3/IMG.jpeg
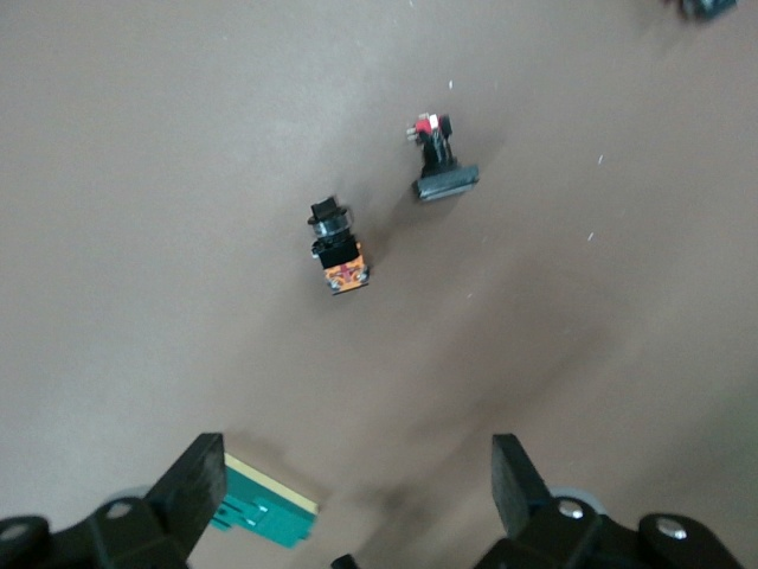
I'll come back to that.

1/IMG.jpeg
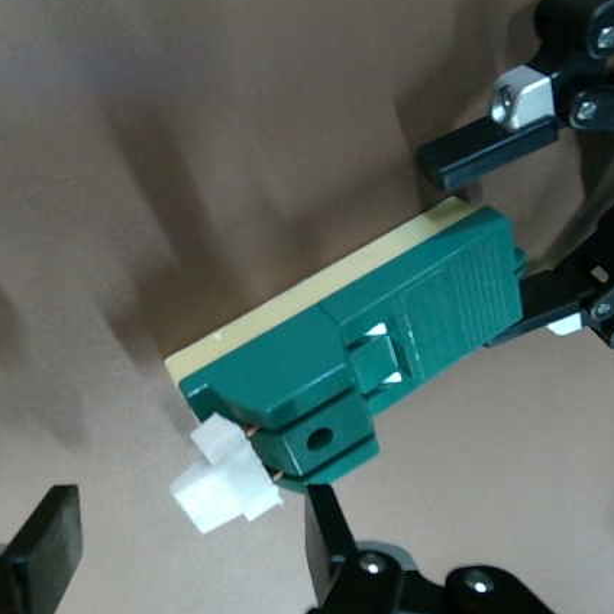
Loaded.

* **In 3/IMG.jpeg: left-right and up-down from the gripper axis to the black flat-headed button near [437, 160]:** right 5.7 cm; up 13.5 cm
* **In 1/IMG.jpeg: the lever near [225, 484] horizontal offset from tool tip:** right 0.9 cm
